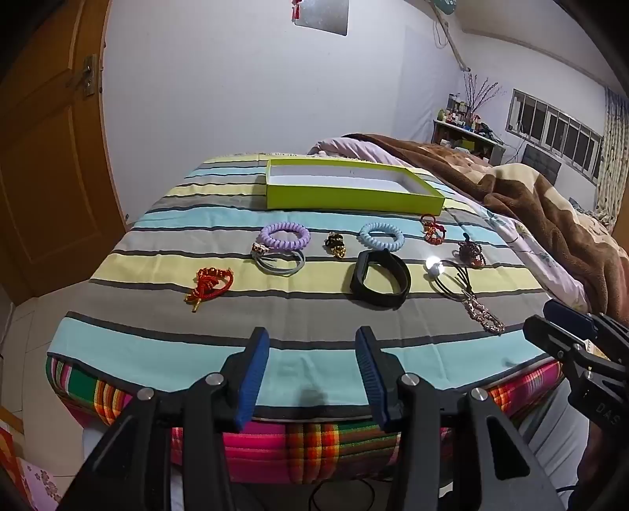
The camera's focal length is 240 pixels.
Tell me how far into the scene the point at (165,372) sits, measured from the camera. 12.9 centimeters
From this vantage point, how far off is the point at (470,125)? 180.4 centimeters
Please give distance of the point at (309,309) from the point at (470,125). 282.0 centimeters
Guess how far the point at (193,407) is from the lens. 6.0 centimeters
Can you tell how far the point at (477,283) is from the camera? 22.9 centimeters
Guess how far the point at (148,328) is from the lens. 15.4 centimeters
